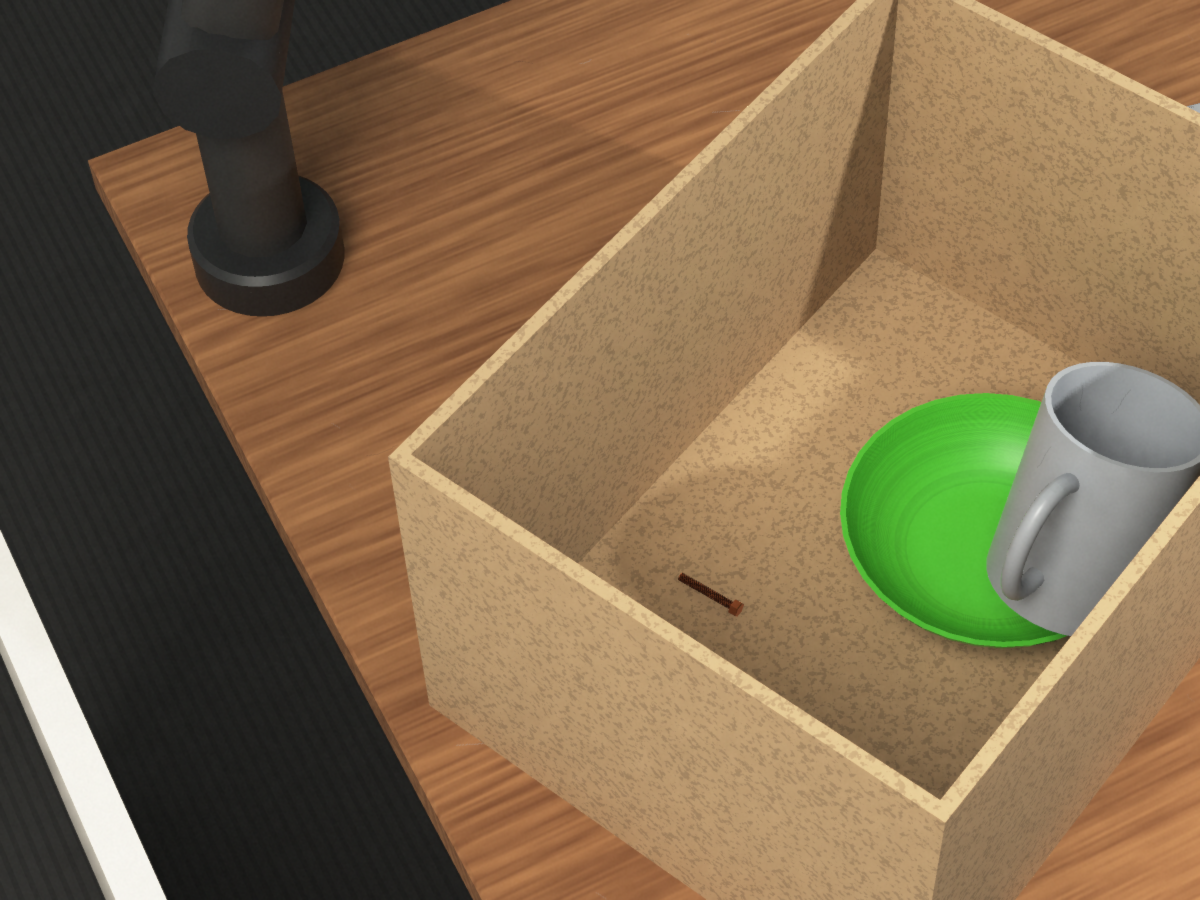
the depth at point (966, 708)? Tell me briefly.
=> The range from the camera to point (966, 708) is 4.3 ft.
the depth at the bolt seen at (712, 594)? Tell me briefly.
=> The range from the camera to the bolt seen at (712, 594) is 4.4 ft.
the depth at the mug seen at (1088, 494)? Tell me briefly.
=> The range from the camera to the mug seen at (1088, 494) is 3.9 ft.
